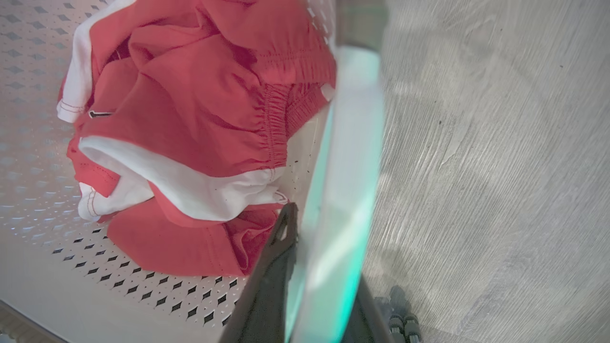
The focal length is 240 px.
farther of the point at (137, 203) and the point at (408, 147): point at (408, 147)
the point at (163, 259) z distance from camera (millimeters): 156
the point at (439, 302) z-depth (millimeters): 333
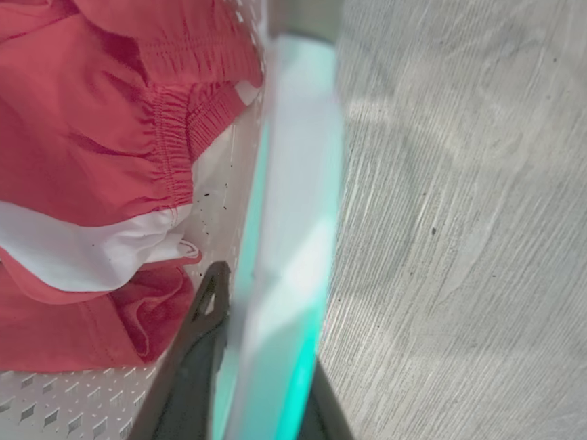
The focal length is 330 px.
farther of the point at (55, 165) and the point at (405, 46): point at (405, 46)
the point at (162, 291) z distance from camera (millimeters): 168
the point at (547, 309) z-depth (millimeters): 222
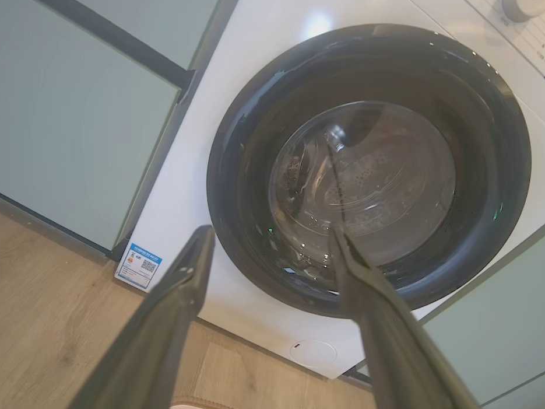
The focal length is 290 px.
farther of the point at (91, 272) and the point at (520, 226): point at (91, 272)
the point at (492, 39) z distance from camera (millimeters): 369
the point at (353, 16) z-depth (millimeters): 353
